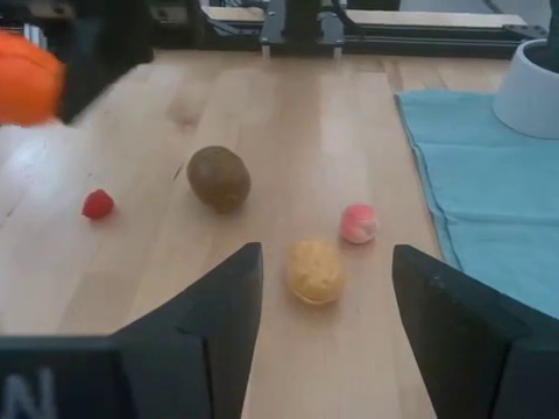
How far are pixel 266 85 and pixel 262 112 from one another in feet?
0.22

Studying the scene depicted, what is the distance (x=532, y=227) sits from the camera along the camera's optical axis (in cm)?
32.8

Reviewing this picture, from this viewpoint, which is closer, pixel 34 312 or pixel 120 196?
pixel 34 312

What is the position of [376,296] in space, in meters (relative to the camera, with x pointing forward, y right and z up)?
(0.287, 0.074, -0.066)

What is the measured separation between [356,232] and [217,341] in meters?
0.25

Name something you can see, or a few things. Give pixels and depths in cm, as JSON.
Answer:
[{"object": "red berry", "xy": [97, 205], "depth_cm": 33.7}]

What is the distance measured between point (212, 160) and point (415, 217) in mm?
189

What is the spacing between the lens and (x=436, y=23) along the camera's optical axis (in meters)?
0.62

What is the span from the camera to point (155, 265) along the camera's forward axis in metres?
0.31

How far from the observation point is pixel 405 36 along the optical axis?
0.58 m

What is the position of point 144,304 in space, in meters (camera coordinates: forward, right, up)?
(0.284, -0.100, -0.070)

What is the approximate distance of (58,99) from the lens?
197mm

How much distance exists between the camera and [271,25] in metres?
0.59

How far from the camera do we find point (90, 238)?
0.33 m

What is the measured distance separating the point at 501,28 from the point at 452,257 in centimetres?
49.5

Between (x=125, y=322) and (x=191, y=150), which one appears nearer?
(x=125, y=322)

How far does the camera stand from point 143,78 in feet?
1.73

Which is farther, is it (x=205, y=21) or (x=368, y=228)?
(x=205, y=21)
